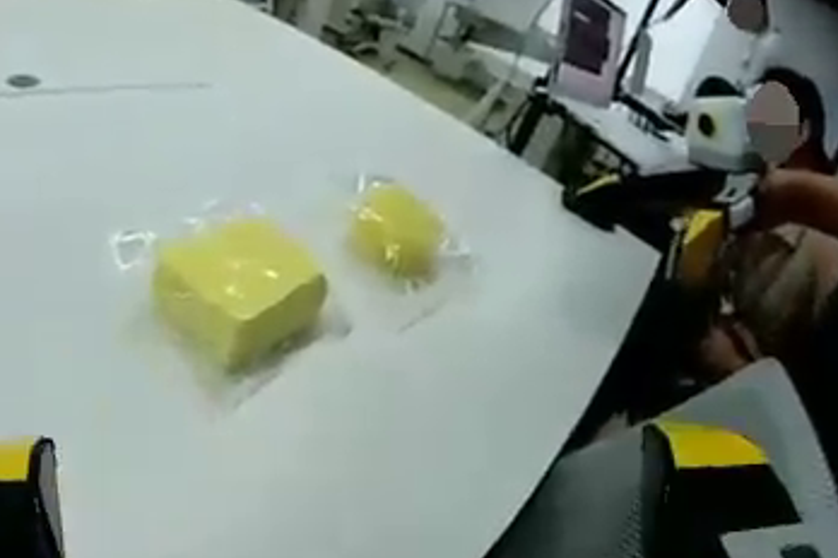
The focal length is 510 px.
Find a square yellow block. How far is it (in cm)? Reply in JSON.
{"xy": [237, 287], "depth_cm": 27.7}
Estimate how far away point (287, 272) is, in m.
0.304
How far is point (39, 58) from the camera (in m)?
0.538
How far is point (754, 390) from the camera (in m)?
0.200
